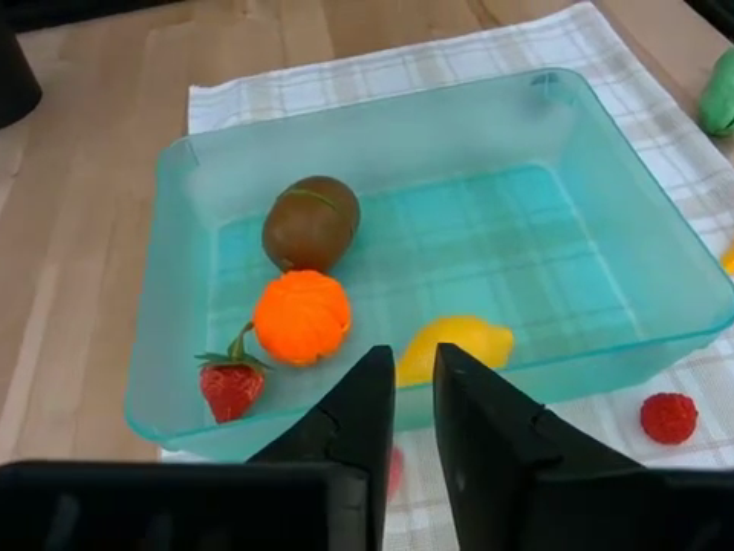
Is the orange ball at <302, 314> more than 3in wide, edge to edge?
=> Nope.
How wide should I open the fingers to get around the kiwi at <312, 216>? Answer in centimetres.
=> Best guess: 6.1cm.
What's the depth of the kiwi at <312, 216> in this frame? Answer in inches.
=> It's roughly 10.9in from the lens.
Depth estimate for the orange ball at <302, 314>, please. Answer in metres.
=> The camera is 0.252m from the orange ball at <302, 314>.
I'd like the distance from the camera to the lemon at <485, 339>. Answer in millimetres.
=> I'd estimate 227mm.
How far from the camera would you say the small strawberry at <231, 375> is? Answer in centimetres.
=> 24.7cm or so.
